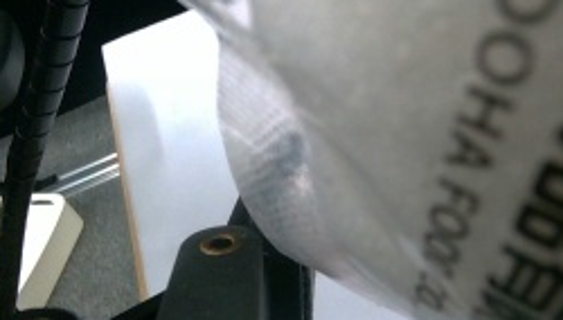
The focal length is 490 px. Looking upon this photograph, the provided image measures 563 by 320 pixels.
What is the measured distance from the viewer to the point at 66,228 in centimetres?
118.4

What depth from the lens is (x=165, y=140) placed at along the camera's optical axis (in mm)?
304

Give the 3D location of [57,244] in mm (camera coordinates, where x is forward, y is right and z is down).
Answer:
(1148, -484, 184)

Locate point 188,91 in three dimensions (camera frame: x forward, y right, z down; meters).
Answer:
(0.326, -0.059, -0.045)

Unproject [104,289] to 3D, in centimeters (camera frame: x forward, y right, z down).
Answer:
(111.1, -37.1, 27.6)

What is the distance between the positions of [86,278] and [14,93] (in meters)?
1.005

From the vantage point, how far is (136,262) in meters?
0.257

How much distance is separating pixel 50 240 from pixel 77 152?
1.166 ft

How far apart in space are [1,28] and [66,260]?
1.050m

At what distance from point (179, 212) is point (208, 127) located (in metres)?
0.059

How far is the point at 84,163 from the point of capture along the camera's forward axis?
1385 millimetres

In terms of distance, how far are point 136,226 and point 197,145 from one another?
0.185 feet

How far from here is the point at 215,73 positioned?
1.080 feet

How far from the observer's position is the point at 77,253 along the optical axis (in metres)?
1.195

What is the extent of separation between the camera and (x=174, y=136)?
0.996 feet

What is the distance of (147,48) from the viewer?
1.205 ft

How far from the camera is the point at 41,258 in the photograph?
43.32 inches
